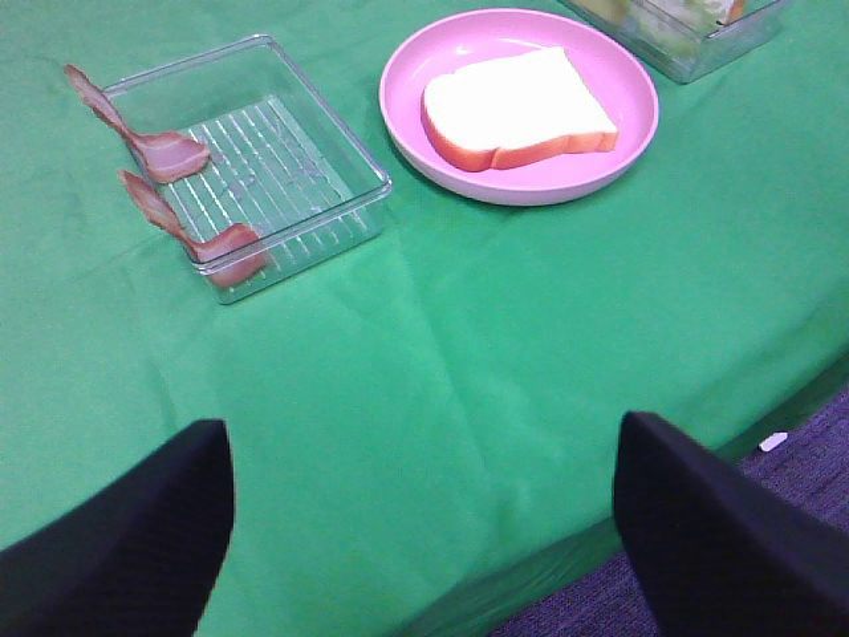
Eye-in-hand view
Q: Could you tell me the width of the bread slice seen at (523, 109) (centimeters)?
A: ~13.2 centimeters
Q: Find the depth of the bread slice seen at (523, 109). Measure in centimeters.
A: ~49.3 centimeters
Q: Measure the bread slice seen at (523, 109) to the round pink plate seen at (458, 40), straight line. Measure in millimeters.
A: ~106 millimeters
